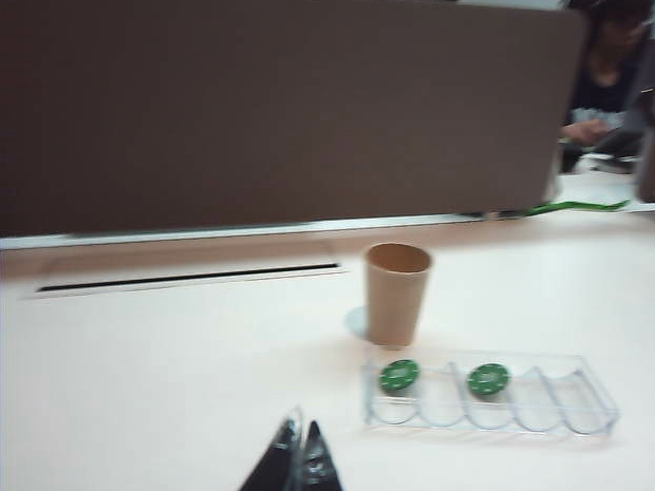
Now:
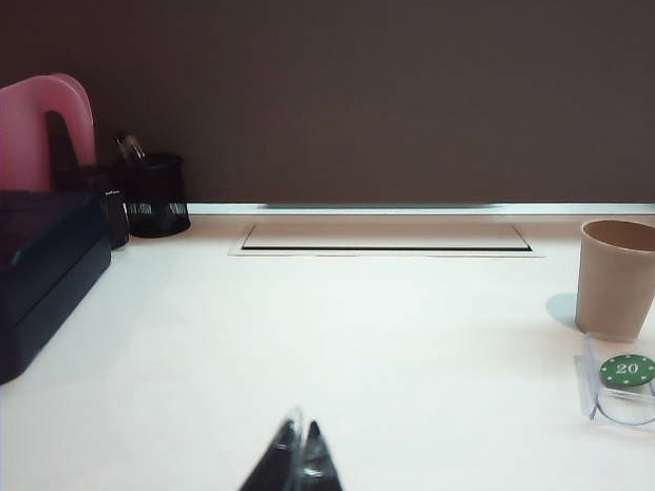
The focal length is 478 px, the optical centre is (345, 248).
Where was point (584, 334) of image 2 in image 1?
[371, 344]
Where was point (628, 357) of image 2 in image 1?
[399, 362]
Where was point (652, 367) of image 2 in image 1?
[415, 370]
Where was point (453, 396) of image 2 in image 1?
[252, 423]
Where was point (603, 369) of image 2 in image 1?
[381, 375]
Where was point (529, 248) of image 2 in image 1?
[336, 264]
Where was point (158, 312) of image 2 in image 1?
out of view
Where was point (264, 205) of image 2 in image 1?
[67, 235]
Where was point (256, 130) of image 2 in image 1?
[49, 157]
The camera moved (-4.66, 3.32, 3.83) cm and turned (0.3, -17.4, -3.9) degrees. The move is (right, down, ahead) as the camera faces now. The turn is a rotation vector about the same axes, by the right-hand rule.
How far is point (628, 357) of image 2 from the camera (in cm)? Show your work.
In image 1: (399, 362)
Lens distortion: small
With the camera's turn undone = (399, 362) rotated by (-0.3, 17.4, 3.9) degrees = (547, 383)
Disparity in x = 547 - 628 = -81 px
Pixels from centre = 547 - 345 = 202 px
Depth = (focal length · move right - pixels from centre · move ahead) / disparity = (478 · (-4.66) - 202 · 3.83) / (-81) = (-2227.48 - 773.66) / (-81) = -3001.14 / (-81) = 37.1 cm
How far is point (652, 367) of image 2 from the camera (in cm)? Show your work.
In image 1: (415, 370)
Lens distortion: small
With the camera's turn undone = (415, 370) rotated by (-0.3, 17.4, 3.9) degrees = (566, 395)
Disparity in x = 566 - 652 = -86 px
Pixels from centre = 566 - 345 = 221 px
Depth = (focal length · move right - pixels from centre · move ahead) / disparity = (478 · (-4.66) - 221 · 3.83) / (-86) = (-2227.48 - 846.43) / (-86) = -3073.91 / (-86) = 35.7 cm
